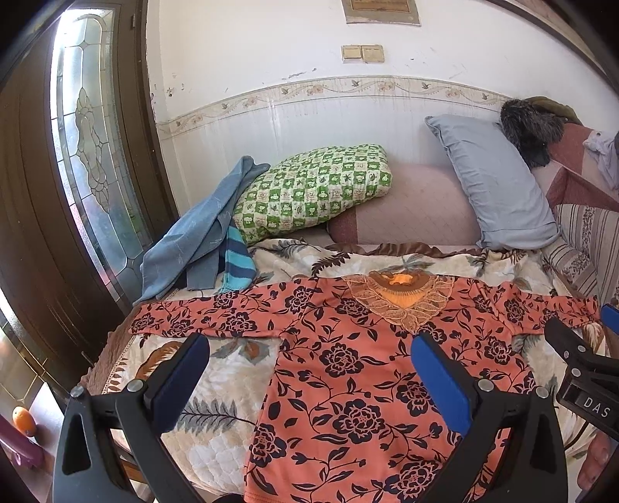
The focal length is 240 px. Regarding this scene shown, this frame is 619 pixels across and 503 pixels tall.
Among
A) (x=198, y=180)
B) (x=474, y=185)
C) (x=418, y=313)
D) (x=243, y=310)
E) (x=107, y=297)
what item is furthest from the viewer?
(x=198, y=180)

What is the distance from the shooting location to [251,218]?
2.252 feet

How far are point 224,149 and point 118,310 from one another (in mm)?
902

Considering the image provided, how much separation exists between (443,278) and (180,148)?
1334 mm

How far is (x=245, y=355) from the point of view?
1.336 ft

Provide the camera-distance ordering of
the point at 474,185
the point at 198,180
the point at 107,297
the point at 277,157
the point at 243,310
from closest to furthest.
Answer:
1. the point at 243,310
2. the point at 474,185
3. the point at 107,297
4. the point at 277,157
5. the point at 198,180

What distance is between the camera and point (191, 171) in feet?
3.653

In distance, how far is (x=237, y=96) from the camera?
2.805 feet

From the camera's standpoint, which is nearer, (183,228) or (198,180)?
(183,228)

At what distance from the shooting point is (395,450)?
0.235 m

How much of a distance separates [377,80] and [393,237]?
667mm

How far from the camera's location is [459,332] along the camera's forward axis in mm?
388

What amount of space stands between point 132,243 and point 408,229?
3.809 ft

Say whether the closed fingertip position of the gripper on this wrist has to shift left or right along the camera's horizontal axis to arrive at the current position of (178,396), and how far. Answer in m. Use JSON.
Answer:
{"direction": "left", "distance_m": 0.051}

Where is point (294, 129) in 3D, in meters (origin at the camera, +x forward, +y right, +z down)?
(0.917, -0.059, -0.597)

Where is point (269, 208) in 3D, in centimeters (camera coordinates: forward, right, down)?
(69.3, -11.6, -17.1)

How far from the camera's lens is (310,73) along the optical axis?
75.9cm

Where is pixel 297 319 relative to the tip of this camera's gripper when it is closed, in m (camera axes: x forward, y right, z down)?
(0.343, -0.022, 0.074)

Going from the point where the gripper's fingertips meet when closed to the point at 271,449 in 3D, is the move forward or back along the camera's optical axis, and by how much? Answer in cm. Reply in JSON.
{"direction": "forward", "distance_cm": 12.9}

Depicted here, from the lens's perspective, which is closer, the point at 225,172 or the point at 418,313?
the point at 418,313

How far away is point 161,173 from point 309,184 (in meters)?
0.864

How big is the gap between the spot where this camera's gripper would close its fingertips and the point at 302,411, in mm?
254

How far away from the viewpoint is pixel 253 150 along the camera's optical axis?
1.003m

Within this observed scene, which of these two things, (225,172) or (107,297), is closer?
(107,297)

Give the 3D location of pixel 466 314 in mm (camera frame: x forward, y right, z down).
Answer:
(415, 336, 105)

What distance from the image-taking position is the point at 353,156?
718mm

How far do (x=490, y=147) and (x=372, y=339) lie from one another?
0.803 m
